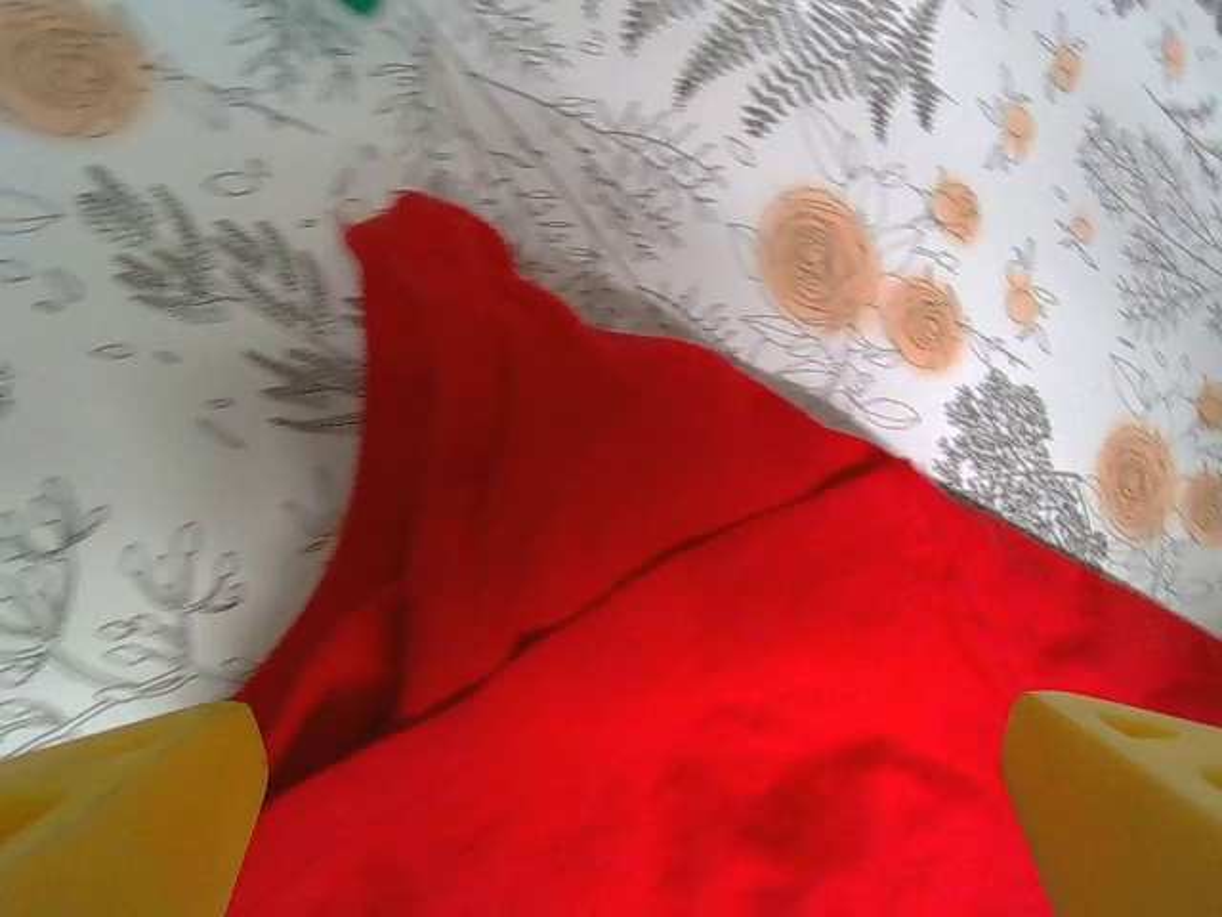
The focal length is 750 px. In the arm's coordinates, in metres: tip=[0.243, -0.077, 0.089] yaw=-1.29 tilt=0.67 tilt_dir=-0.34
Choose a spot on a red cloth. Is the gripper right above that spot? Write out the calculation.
Red cloth: at (642, 648)
Spot straight below the gripper: (516, 663)
Error right in the image ≈ 0.029 m
Error up in the image ≈ -0.001 m
Image right, in the arm's axes = (cos(yaw), sin(yaw)) = (cos(-1.29), sin(-1.29)) = (0.277, -0.961)
Image up, in the arm's axes = (-sin(yaw), cos(yaw)) = (0.961, 0.277)
Move = error right × image right + error up × image up = 0.029 × (0.277, -0.961) + (-0.001) × (0.961, 0.277) = (0.007, -0.028) m
Target = tip + move = (0.243, -0.077) + (0.007, -0.028) = (0.250, -0.105) m
Distance to move = √(0.007² + (-0.028)²) = 0.029 m
Lined up (within 0.02 m)? 0.029 ≥ 0.02, so no
